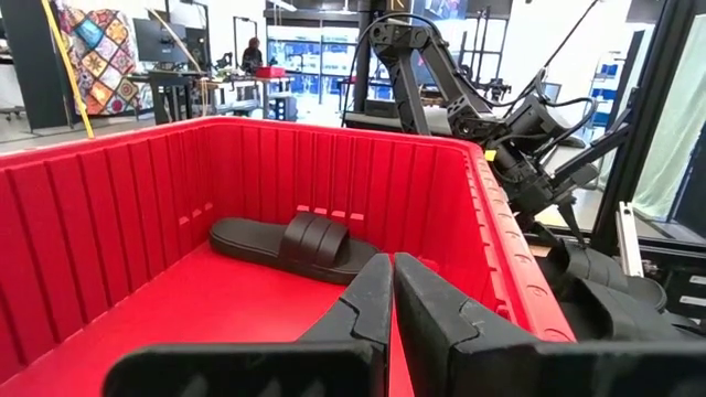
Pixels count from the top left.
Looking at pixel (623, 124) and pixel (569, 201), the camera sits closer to pixel (569, 201).
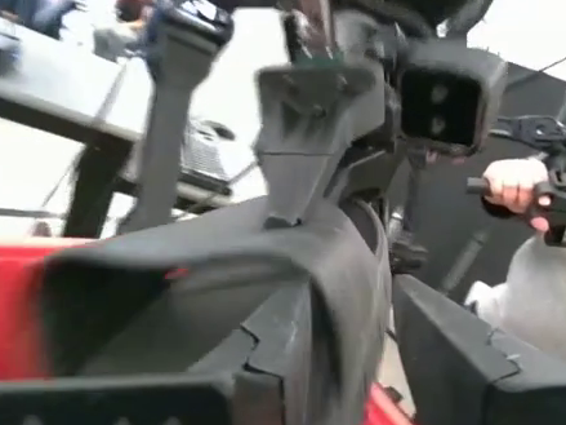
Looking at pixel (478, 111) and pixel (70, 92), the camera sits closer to pixel (478, 111).
